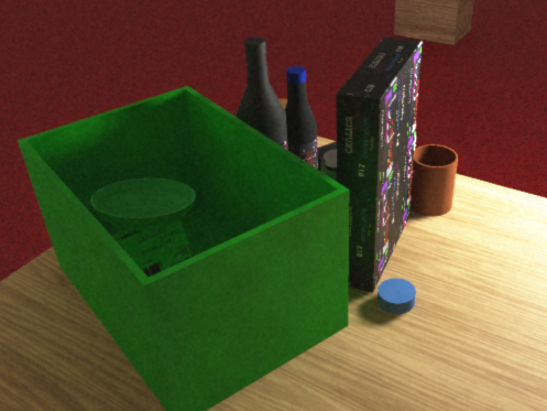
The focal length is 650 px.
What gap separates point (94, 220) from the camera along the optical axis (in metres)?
0.732

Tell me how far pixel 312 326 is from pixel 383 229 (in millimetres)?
178

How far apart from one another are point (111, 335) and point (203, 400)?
7.43 inches

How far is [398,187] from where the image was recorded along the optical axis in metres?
0.947

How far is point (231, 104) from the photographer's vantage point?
291.6 centimetres

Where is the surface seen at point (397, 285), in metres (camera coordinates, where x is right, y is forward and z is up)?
(0.174, 0.905, -0.113)

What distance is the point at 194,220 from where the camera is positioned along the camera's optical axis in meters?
1.096

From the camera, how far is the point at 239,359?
771 mm

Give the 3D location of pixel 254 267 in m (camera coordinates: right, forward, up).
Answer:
(-0.020, 0.716, -0.068)

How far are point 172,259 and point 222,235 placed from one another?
0.447 ft

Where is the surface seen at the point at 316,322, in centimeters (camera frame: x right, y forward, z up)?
(5.5, 82.9, -14.9)

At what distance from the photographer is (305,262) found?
2.505 ft

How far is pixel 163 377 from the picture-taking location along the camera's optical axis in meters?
0.722

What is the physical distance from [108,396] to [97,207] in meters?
0.256

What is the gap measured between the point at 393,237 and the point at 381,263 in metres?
0.062

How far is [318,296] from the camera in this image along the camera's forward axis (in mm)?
808

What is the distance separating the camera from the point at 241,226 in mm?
1025

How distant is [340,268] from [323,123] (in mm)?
1954
